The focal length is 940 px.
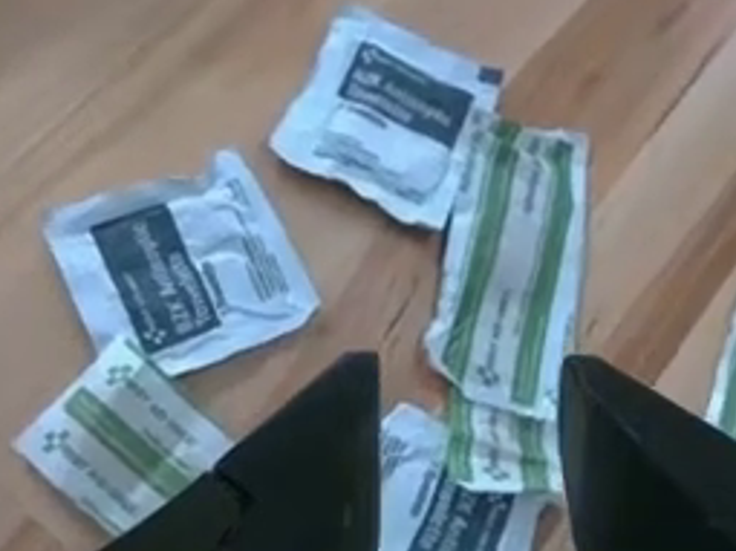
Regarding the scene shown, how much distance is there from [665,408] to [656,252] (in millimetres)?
193

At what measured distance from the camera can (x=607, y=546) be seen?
88 millimetres

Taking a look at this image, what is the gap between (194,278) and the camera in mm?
234

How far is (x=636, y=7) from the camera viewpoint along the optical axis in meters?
0.299

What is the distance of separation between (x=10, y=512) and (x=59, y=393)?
0.092ft

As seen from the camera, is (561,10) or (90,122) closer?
(90,122)

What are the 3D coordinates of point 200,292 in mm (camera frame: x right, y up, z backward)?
(-41, -4, -233)

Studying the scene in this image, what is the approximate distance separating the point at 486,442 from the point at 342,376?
0.488 ft

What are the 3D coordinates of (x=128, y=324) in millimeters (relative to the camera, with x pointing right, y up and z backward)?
(-58, -12, -227)

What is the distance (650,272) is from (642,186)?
27mm

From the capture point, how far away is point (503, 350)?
24.8cm

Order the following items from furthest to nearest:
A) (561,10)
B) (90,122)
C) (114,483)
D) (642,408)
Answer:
(561,10) > (90,122) > (114,483) > (642,408)

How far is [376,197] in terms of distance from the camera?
0.253 meters

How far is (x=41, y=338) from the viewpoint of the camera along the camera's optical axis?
0.733 ft

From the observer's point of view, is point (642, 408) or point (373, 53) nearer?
point (642, 408)

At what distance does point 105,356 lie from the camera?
0.727 feet

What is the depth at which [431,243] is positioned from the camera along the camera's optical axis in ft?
0.838
